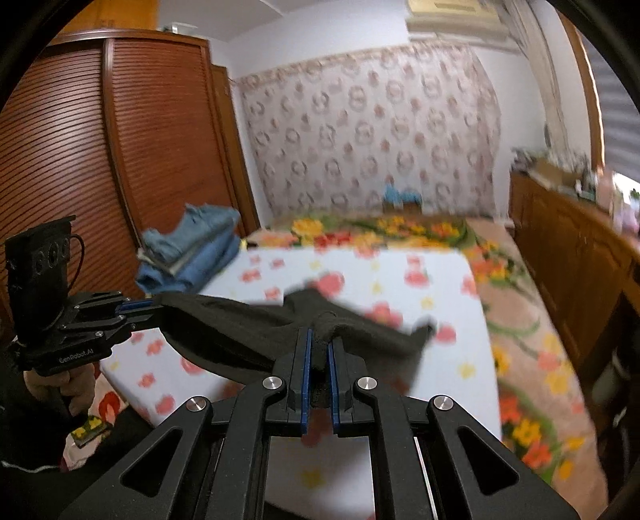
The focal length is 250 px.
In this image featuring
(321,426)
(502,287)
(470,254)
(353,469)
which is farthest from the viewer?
(470,254)

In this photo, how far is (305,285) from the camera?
0.512m

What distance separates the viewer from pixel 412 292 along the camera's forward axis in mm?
434

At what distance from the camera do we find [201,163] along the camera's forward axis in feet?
3.425

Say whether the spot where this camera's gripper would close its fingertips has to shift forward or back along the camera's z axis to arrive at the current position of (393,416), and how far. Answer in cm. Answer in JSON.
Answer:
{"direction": "back", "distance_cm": 6.8}

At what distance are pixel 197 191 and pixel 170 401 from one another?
1.029 m

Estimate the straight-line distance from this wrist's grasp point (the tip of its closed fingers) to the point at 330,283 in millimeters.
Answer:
376

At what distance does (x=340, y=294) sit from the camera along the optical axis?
46.7 cm

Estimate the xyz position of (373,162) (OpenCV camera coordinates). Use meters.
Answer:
(0.439, -0.924, 1.856)

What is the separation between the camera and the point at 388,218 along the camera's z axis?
141.6cm

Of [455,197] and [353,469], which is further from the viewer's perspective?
[455,197]

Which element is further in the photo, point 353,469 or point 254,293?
point 254,293

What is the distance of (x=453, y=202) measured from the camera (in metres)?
1.781

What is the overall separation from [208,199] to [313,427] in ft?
3.854

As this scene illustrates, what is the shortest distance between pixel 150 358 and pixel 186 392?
5.47 inches

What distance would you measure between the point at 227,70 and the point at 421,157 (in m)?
1.912

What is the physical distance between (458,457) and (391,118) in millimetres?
2088

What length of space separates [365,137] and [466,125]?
0.845 metres

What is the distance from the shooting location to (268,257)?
25.87 inches

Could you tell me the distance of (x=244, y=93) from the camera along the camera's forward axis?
1777 mm

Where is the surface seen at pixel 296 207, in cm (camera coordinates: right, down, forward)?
(-21.4, -63.8, 228.1)

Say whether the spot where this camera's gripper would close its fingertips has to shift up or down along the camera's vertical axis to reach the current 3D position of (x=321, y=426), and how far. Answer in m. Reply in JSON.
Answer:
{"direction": "down", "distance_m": 0.140}

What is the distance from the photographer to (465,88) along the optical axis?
1247 mm

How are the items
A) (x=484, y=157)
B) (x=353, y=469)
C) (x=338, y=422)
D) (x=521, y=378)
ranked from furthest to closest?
(x=484, y=157) > (x=521, y=378) > (x=353, y=469) > (x=338, y=422)

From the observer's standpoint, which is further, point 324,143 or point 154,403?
point 324,143

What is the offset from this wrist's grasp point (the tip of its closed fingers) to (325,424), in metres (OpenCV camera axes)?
(0.006, 0.138, 0.124)

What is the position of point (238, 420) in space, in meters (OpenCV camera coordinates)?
(-0.023, 0.041, 0.060)
